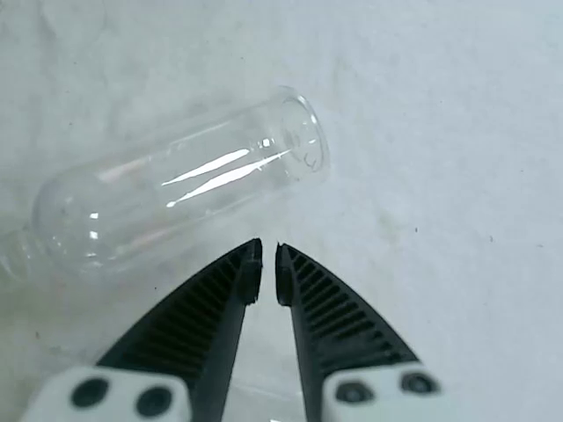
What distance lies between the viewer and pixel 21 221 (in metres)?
0.151

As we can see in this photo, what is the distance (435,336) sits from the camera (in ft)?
0.606

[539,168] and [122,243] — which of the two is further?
[539,168]

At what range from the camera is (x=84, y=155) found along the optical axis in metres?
0.164

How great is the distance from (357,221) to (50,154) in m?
0.135

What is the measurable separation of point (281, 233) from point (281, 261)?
0.049 meters

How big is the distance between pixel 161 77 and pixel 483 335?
0.641 ft

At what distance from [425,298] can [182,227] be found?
0.117 m

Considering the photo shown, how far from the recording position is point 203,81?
0.189 metres

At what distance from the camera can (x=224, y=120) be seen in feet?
0.608

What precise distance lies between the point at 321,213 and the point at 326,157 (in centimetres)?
2.9

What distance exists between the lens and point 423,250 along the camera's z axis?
0.642ft

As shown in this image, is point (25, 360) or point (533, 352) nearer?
point (25, 360)

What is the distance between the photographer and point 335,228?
0.609 feet

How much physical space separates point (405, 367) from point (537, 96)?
23.7 centimetres

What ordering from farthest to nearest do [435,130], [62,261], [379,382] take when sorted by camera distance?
1. [435,130]
2. [62,261]
3. [379,382]

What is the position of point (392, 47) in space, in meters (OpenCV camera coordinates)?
(0.059, -0.094, 0.228)

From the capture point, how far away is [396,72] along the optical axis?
8.79 inches

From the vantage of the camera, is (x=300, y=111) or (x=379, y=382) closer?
(x=379, y=382)

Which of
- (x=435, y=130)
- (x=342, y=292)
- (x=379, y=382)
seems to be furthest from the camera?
(x=435, y=130)

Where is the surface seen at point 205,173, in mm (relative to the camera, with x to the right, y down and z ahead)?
(-38, -17, 175)

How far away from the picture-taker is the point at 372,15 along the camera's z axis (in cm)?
23.1

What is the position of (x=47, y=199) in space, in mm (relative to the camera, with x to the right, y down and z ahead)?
(-94, -5, 155)
